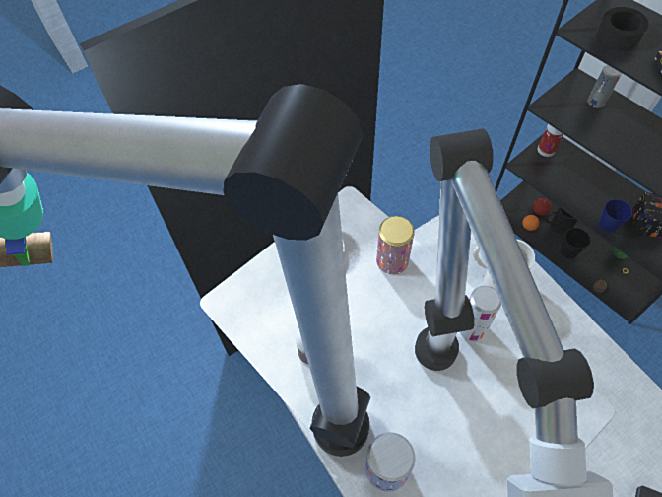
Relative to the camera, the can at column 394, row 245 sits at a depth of 111.1 cm.
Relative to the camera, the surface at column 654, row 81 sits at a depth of 153.5 cm.
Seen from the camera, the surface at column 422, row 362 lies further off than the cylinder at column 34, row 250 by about 26.1 cm.
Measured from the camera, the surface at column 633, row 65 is 156.4 cm away.
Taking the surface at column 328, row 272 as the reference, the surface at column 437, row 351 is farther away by 54.3 cm.
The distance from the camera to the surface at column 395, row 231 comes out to 112.2 cm.
